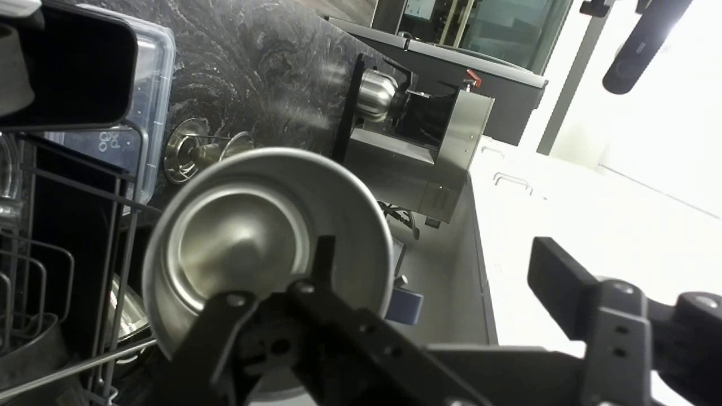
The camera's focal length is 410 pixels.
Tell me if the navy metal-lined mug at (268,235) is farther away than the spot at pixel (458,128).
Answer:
no
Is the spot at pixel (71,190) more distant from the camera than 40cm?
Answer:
no
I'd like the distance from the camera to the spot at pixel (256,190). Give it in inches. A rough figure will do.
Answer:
~7in
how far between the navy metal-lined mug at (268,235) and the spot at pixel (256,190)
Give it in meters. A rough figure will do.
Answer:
~0.02m
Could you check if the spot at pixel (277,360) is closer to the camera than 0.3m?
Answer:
yes
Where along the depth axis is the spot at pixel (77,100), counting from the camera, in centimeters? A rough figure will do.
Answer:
~24cm
